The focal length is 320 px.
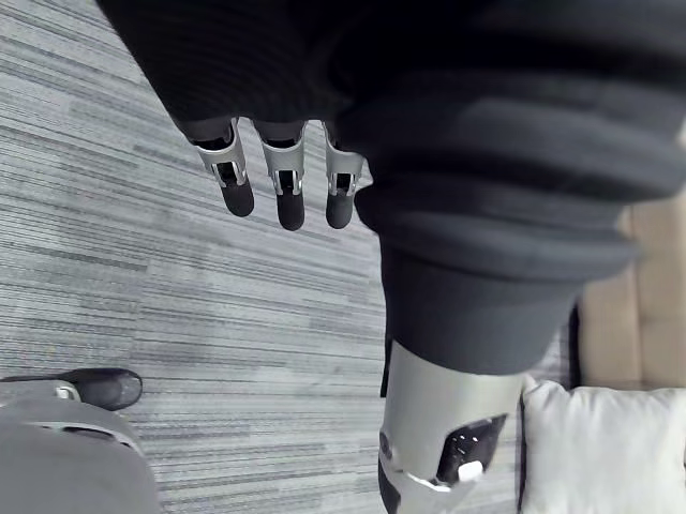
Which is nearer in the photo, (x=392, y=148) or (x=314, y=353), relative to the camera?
(x=392, y=148)

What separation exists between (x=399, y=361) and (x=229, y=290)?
0.566 meters

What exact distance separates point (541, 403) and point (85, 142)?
1300 mm

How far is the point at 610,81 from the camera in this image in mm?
47

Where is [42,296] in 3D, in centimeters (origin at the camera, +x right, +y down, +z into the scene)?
(-45.6, 4.3, 47.7)

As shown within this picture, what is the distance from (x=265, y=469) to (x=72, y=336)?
1.288 feet

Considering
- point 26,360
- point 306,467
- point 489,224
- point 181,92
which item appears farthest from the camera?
point 306,467

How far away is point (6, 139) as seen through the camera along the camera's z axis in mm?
467

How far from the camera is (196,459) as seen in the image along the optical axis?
54.9 centimetres

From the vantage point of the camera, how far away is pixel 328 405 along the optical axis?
675 mm

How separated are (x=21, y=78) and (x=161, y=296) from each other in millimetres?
385

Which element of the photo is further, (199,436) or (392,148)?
(199,436)

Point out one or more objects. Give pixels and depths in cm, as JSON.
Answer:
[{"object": "white cushion", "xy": [606, 451], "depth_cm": 90.1}]

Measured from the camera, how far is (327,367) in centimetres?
68.1

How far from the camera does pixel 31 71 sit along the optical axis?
1.602 ft

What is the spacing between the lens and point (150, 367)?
531mm

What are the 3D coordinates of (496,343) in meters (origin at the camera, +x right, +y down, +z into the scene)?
(0.030, 0.016, 0.067)

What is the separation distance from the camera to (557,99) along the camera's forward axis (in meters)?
0.050
